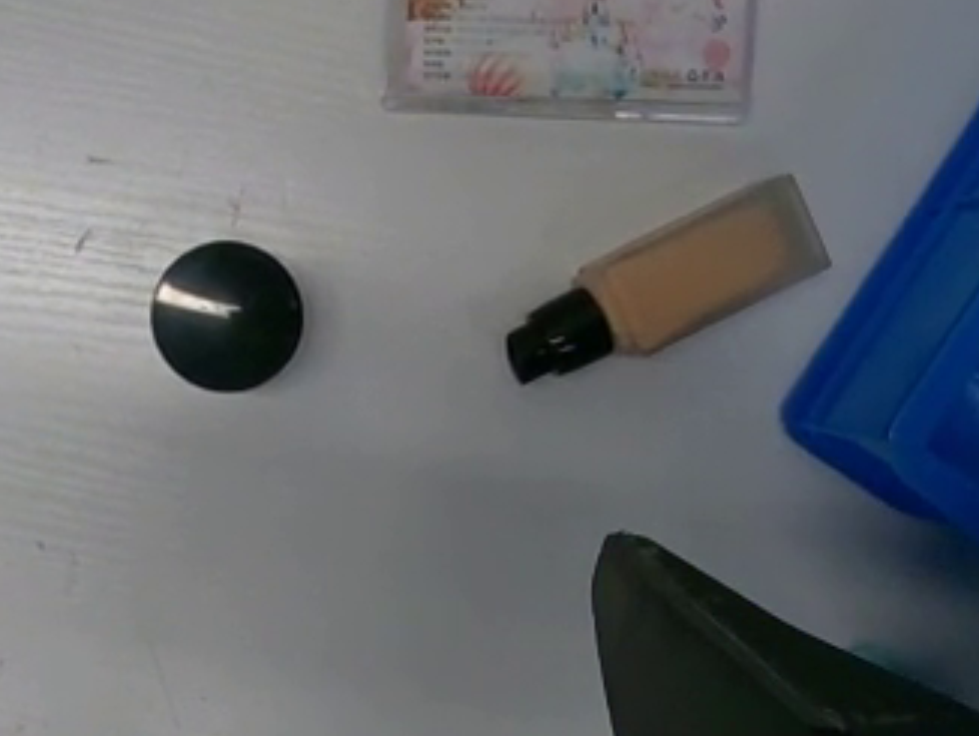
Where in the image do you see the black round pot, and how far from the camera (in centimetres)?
(223, 316), 34.8 centimeters
